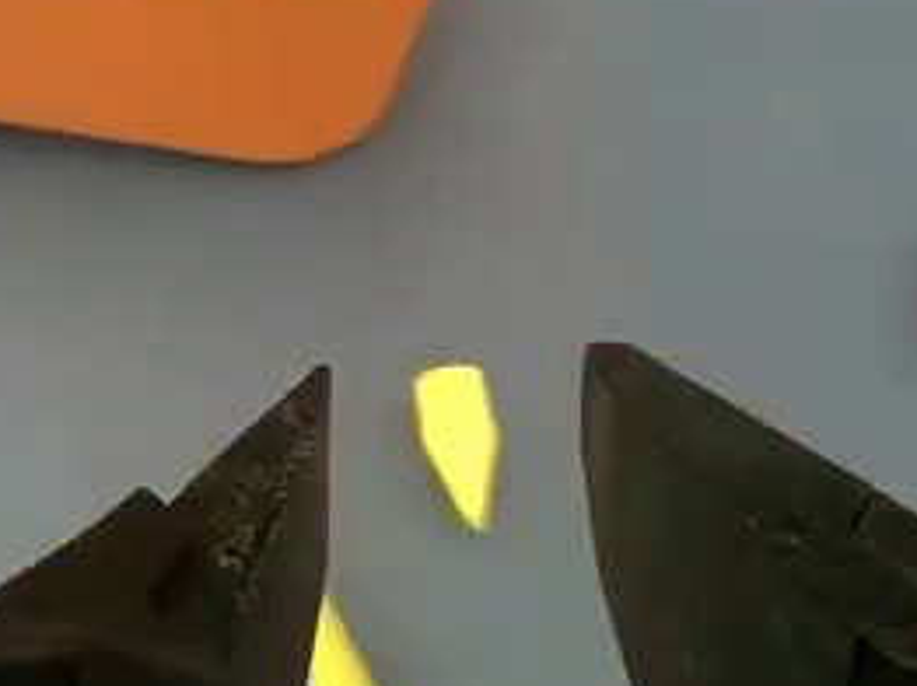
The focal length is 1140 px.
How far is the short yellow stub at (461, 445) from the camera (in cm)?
18.0
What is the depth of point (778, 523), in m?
0.069
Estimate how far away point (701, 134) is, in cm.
22.4
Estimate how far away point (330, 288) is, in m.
0.202
